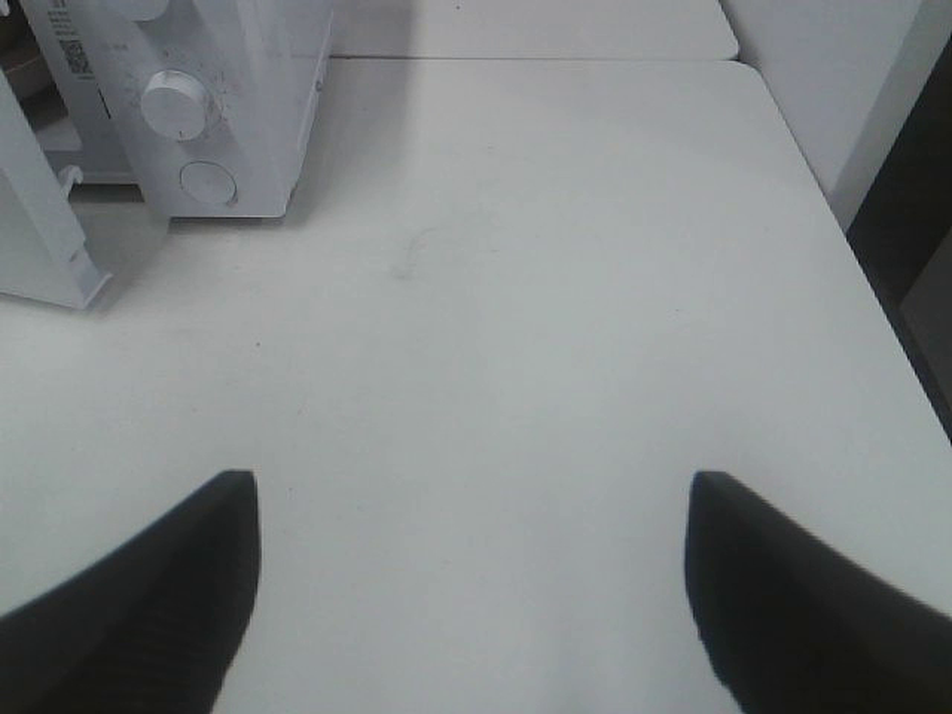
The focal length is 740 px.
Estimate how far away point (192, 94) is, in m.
0.429
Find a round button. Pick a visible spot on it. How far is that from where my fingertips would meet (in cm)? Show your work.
Where the fingertips would meet: at (477, 521), depth ≈ 12.0 cm
Round button: at (180, 110), depth ≈ 43.3 cm
Forward = object depth - fingertip depth = 43.3 - 12.0 = 31.3 cm
Right of the fingertips ≈ -17.1 cm
Down from the fingertips ≈ -15.7 cm
Total distance = sqrt(forward^2 + right^2 + down^2) = sqrt(31.3^2 + (-17.1)^2 + (-15.7)^2) = 39.0 cm
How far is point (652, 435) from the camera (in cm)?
41.6
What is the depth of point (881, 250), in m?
1.404
